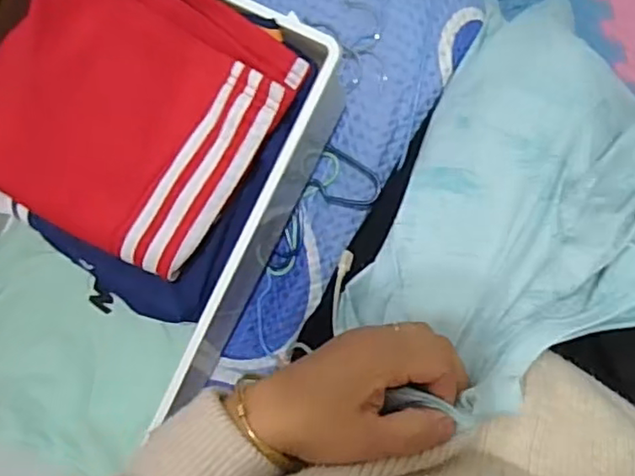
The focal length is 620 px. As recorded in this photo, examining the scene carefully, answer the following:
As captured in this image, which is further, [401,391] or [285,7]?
[285,7]

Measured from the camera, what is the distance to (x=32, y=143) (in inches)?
17.77

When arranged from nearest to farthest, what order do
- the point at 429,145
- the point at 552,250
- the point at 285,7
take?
the point at 552,250 < the point at 429,145 < the point at 285,7

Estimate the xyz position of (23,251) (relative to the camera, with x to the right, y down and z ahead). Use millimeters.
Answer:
(-277, 13, 594)

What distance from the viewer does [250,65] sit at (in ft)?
1.449

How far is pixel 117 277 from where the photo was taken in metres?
0.483

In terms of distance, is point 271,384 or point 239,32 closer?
point 271,384

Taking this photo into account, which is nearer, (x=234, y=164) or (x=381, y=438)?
(x=381, y=438)

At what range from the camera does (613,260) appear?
18.27 inches

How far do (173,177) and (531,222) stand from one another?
0.846 feet

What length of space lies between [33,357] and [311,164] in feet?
1.033

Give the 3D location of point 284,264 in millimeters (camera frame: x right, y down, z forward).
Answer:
(-30, 25, 578)

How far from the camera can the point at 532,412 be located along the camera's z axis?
360mm

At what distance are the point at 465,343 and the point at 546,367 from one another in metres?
0.051

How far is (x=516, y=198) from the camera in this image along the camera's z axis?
0.449 meters

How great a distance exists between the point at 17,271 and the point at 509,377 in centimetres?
46.4

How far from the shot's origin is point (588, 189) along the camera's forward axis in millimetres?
455

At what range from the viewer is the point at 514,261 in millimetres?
428

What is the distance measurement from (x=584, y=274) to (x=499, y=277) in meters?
0.063

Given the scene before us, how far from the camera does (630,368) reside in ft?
1.470

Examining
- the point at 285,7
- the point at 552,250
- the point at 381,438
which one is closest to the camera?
the point at 381,438

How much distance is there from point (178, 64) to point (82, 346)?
0.284 metres

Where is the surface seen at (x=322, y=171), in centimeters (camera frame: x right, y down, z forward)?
(0.5, -6.1, 57.1)
